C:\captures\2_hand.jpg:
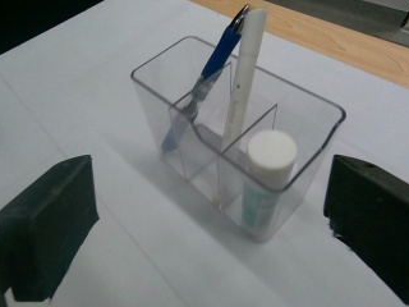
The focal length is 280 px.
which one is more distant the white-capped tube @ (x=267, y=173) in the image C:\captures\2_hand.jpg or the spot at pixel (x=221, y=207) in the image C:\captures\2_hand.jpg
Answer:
The spot at pixel (x=221, y=207) in the image C:\captures\2_hand.jpg
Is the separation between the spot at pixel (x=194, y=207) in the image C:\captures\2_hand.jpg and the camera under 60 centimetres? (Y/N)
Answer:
Y
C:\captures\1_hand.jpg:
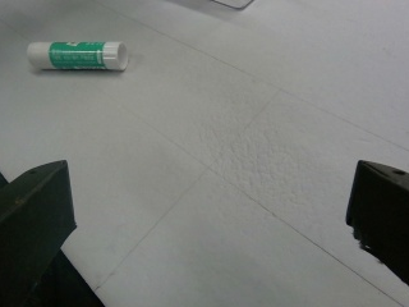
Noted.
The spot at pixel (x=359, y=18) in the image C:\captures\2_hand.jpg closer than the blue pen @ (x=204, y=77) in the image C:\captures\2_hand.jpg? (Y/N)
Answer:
N
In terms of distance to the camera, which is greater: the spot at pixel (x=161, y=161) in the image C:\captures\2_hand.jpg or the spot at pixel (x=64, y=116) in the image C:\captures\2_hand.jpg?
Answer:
The spot at pixel (x=64, y=116) in the image C:\captures\2_hand.jpg
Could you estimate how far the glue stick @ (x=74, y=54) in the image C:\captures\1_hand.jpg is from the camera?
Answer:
24.8 centimetres
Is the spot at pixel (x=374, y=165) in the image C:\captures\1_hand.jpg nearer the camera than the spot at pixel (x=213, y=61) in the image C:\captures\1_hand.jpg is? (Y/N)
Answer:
Y
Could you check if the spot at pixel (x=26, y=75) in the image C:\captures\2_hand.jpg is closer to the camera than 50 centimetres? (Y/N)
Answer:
Y
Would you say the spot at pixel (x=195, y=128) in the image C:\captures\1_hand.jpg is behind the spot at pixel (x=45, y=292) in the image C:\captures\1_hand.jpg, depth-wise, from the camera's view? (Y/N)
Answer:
Y
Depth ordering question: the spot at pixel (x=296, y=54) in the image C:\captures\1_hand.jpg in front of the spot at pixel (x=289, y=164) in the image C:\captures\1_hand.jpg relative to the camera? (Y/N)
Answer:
N
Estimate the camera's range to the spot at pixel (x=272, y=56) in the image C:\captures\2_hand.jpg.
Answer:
34.9 centimetres
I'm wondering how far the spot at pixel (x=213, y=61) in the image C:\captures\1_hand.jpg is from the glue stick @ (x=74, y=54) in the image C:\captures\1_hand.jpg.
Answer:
12.8 centimetres
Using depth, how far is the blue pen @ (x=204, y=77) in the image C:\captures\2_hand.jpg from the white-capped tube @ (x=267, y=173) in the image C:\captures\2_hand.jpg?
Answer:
9.1 centimetres
